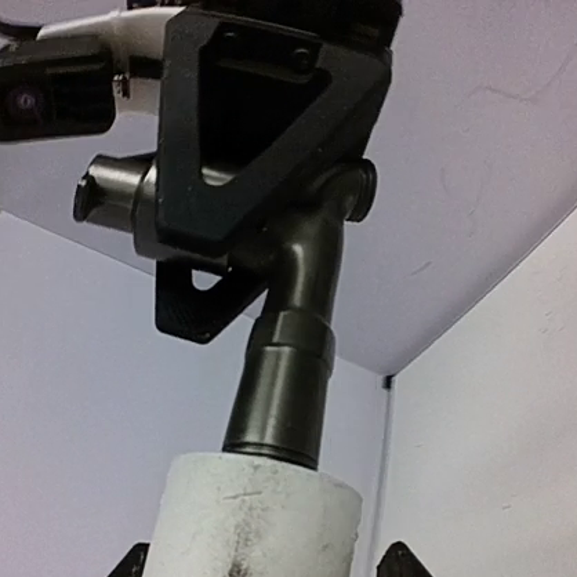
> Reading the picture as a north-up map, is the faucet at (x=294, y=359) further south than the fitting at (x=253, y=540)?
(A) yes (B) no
(B) no
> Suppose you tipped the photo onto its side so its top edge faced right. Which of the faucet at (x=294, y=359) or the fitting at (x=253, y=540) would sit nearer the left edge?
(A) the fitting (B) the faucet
(A) the fitting
